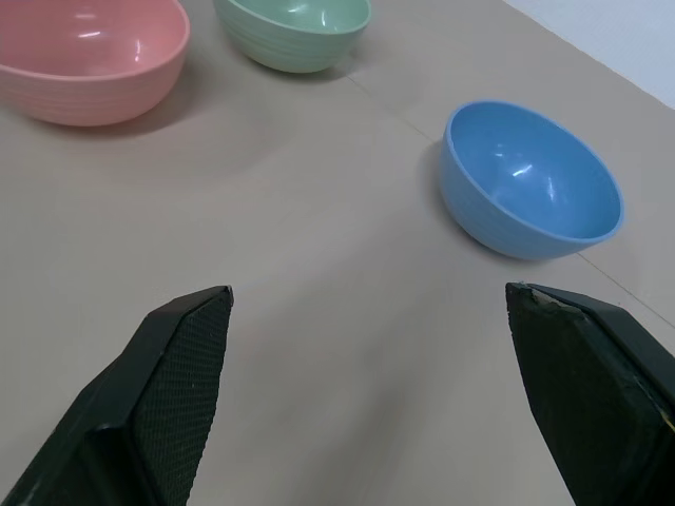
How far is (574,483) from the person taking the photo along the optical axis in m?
0.07

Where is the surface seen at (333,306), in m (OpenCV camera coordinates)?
(0.001, 0.032, 0.245)

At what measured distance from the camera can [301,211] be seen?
279 millimetres

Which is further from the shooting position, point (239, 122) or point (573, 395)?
point (239, 122)

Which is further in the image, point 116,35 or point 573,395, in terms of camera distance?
point 116,35

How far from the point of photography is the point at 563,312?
0.248 ft

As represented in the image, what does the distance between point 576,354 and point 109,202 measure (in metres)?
0.25

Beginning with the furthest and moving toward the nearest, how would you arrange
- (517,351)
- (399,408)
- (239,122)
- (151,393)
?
(239,122), (399,408), (517,351), (151,393)

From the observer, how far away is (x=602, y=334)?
6.8 cm

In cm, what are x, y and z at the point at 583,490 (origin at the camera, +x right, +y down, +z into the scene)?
(4.3, 4.1, 7.0)

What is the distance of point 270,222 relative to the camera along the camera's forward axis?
0.27 m

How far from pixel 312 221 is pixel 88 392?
22.1 centimetres

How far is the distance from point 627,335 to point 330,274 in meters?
0.20

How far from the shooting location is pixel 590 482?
0.224ft

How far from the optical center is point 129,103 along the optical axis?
24.3 cm

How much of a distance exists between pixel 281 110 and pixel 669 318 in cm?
33.6

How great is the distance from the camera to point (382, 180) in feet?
1.05

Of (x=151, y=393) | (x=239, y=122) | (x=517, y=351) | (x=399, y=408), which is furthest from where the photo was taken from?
(x=239, y=122)

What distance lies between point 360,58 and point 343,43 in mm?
93

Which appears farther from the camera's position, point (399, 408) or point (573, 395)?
point (399, 408)

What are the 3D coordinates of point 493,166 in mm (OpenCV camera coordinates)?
(128, -69, 331)

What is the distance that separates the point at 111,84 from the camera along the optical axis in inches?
8.71

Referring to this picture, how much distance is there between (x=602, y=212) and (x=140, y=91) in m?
0.32
